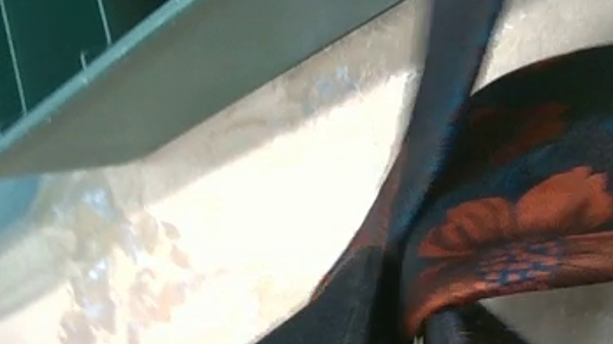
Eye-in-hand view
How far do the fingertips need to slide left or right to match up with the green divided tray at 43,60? 13.2 cm to the left or so.
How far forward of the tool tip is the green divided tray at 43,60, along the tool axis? 11.4 cm forward.
